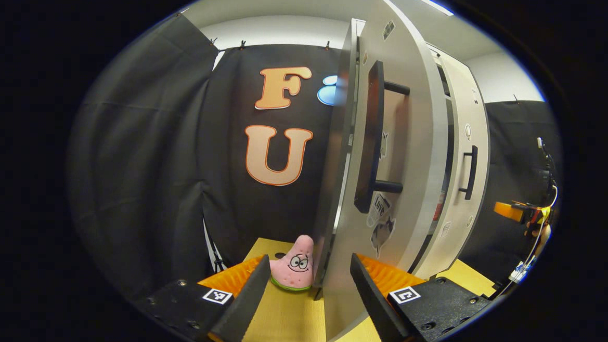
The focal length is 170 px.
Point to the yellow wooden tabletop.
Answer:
(292,325)

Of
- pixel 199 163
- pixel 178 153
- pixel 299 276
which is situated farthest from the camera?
pixel 199 163

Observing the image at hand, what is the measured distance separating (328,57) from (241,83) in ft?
1.645

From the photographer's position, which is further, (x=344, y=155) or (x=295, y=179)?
(x=295, y=179)

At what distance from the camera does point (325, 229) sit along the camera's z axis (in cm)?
33.9

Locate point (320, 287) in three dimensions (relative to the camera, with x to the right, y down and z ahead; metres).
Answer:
(0.045, 0.393, 0.378)

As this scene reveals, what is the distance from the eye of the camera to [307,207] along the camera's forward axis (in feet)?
2.532

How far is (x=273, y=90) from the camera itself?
0.727 m

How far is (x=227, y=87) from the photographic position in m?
0.722

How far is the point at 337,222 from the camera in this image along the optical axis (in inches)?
13.11

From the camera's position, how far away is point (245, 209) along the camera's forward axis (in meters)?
0.780

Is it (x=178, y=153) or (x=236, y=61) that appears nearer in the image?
(x=178, y=153)

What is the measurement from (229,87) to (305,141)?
544mm

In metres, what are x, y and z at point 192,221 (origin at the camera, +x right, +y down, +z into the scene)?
(-0.538, 0.268, 0.634)

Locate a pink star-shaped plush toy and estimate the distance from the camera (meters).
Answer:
[294, 263], 0.416 meters

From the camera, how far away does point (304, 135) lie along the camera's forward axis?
2.413ft

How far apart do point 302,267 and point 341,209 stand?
0.842 feet

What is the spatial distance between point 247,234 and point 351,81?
877 mm

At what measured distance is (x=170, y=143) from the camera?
20.72 inches
